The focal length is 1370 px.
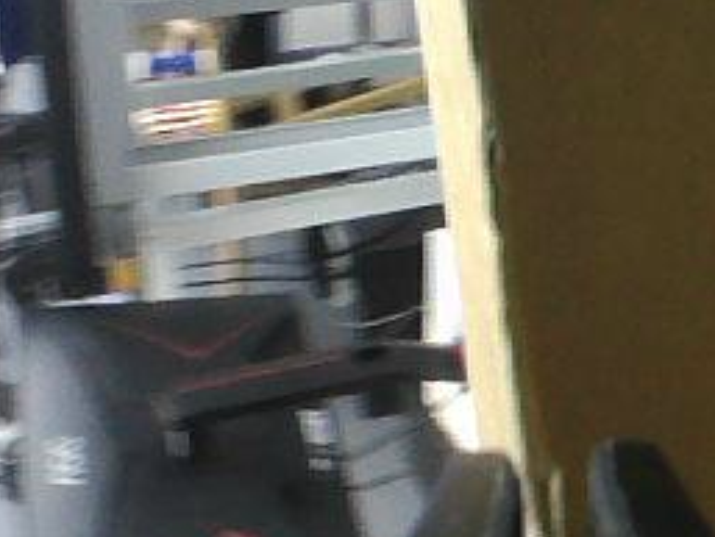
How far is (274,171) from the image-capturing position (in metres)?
2.349

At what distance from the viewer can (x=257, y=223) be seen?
243.5 centimetres

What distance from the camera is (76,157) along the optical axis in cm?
208.4

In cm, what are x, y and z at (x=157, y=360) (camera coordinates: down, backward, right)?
(12.6, -199.0, -27.5)

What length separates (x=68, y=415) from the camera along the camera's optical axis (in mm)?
1923

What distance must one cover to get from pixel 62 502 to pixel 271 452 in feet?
0.856

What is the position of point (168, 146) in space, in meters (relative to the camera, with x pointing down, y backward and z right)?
(-0.200, -2.280, -0.302)

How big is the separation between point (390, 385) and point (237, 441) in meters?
0.214

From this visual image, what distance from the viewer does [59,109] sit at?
6.716 ft

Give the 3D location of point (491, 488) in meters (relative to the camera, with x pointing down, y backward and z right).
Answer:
(0.017, -0.107, 0.010)

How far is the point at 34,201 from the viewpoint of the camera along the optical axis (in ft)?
7.877

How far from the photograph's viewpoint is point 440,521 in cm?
10.2

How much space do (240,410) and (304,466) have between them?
0.365 ft

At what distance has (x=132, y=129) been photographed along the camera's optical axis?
7.088ft

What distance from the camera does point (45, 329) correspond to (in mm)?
2090
